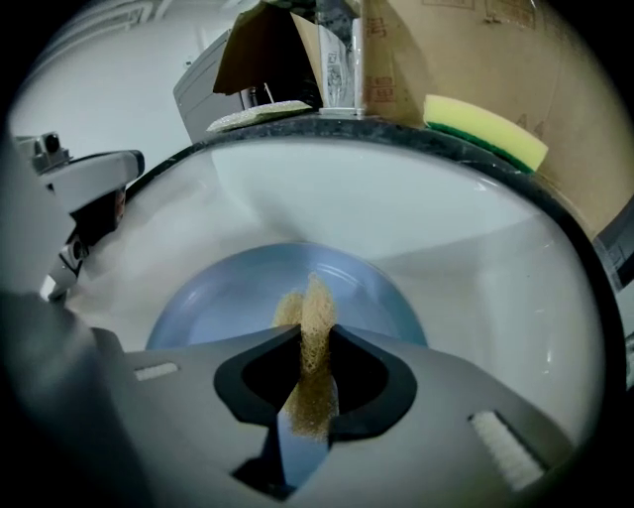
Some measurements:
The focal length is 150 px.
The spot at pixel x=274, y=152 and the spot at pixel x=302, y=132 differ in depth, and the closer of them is the spot at pixel x=302, y=132.
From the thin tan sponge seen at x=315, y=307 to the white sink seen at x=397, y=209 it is 10.2 cm.
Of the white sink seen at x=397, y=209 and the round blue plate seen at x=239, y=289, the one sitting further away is the round blue plate.
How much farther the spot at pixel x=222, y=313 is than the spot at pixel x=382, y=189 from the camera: 4.1 cm.
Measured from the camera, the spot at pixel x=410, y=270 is 14.0 cm away.
